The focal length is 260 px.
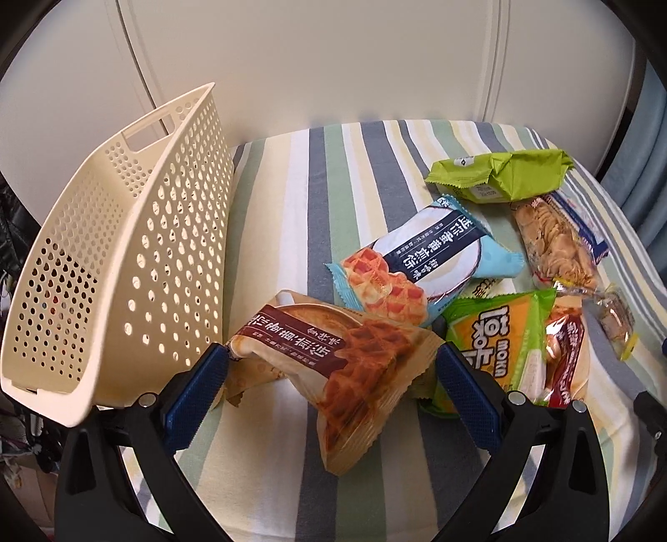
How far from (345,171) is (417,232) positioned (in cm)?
12.4

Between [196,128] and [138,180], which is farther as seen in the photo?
[138,180]

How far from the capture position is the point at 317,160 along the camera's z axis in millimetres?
255

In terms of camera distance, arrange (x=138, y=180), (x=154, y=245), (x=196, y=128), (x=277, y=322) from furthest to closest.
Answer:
(x=138, y=180) > (x=196, y=128) > (x=277, y=322) > (x=154, y=245)

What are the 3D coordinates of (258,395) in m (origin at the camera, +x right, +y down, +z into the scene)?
(-0.044, 0.074, 0.140)

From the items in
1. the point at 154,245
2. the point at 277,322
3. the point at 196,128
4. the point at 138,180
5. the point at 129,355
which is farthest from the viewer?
the point at 138,180

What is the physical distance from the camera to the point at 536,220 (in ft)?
0.514

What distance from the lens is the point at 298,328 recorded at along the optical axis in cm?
11.7

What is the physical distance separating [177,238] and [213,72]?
0.232 m

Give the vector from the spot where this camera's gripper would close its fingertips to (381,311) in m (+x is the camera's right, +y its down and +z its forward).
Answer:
(0.028, -0.014, 0.009)

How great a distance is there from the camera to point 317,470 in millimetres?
108

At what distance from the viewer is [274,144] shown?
0.281m

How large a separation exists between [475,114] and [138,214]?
1.322 ft

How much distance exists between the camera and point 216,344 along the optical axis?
0.359 ft

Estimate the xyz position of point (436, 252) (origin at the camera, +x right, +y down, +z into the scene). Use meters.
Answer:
(0.061, -0.012, 0.140)

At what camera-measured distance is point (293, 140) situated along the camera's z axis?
0.279 m

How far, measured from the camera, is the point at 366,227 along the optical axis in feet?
0.665

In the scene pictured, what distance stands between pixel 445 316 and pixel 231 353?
12.2cm

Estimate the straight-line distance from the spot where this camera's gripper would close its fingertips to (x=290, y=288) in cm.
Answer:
6.2

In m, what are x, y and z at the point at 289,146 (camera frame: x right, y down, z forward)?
(-0.048, -0.149, 0.273)

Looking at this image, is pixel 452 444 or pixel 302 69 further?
pixel 302 69

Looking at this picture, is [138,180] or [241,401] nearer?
[241,401]

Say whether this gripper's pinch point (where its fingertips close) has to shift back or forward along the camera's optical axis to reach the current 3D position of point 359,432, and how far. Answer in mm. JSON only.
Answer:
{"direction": "back", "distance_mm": 48}

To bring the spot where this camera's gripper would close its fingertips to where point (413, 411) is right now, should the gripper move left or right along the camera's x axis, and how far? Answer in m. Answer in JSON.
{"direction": "right", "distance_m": 0.047}

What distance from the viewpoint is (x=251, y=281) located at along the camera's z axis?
0.608ft

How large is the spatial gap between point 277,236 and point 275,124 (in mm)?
175

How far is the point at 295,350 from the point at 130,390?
7.1 cm
